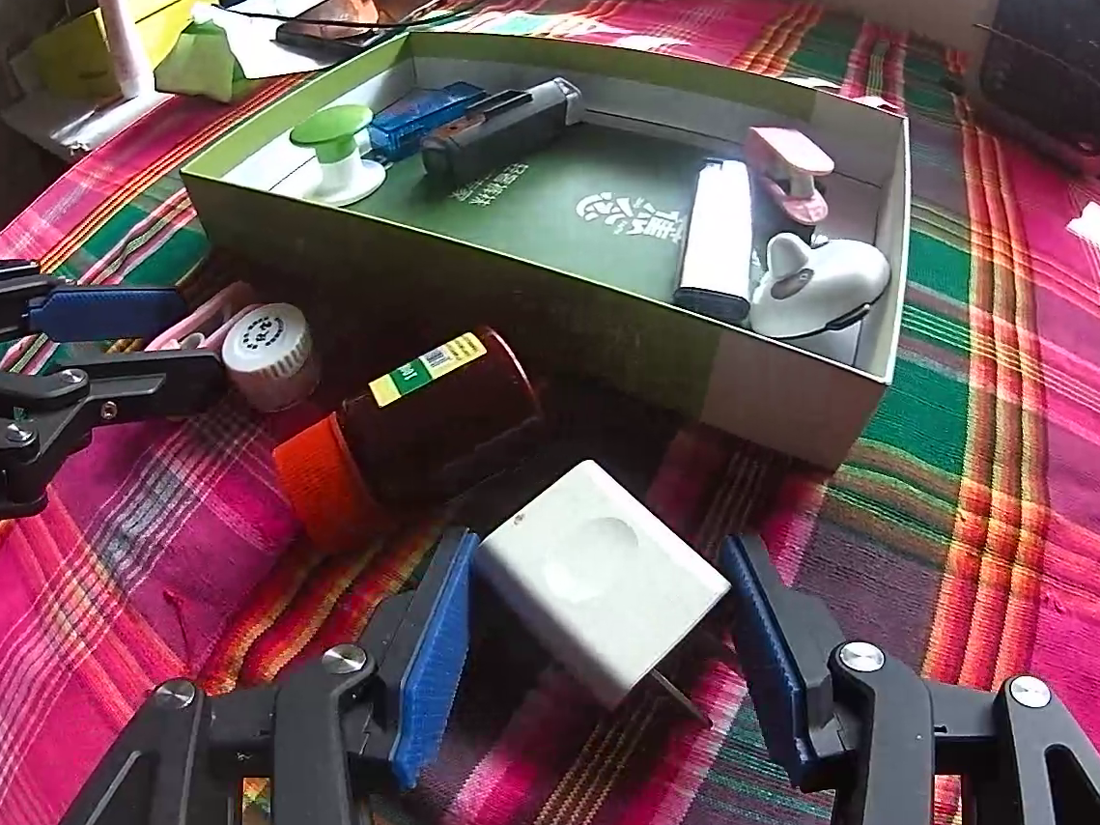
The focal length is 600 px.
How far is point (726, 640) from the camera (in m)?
0.117
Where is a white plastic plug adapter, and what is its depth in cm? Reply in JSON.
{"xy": [599, 583], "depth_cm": 10.5}
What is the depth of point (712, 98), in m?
0.223
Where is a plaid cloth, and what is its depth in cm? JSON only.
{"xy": [1082, 520], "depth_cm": 12.8}
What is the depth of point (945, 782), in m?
0.091
